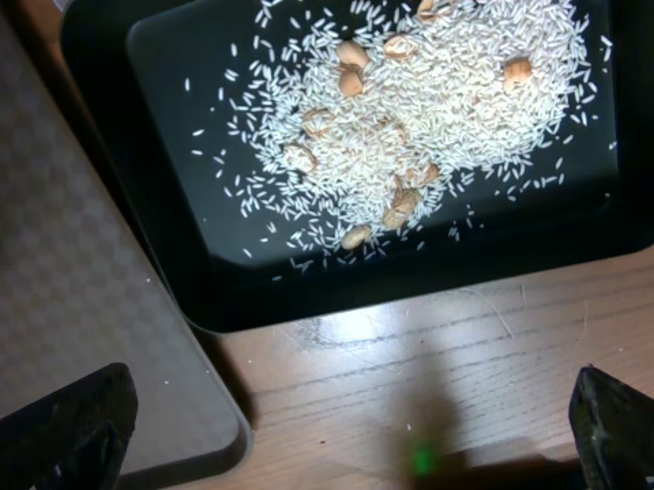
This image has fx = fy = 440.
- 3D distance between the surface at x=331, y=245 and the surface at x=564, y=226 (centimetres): 14
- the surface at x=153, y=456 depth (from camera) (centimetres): 37
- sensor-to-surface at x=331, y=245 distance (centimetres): 28
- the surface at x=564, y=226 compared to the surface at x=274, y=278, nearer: surface at x=564, y=226
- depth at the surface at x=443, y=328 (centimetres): 29
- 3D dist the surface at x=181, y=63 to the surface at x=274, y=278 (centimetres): 14
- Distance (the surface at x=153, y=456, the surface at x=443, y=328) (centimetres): 26
